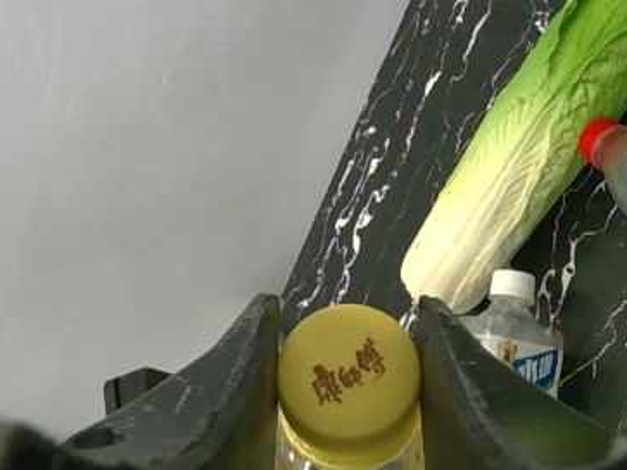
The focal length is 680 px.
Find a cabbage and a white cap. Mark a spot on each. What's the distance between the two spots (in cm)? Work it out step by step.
Cabbage: pixel (544, 118), depth ≈ 45.5 cm
White cap: pixel (512, 285), depth ≈ 46.9 cm
Offset across the image ≈ 11.5 cm
Depth offset = 46.9 − 45.5 = 1.4 cm
Distance = √(offset across the image² + depth offset²) = √(11.5² + 1.4²) = 11.6 cm
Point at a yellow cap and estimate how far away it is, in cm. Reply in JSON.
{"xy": [349, 386], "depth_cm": 12.0}
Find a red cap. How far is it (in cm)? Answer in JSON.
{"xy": [593, 137], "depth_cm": 44.4}
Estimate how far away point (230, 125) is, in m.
0.78
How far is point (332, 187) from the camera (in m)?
0.80
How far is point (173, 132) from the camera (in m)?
0.75
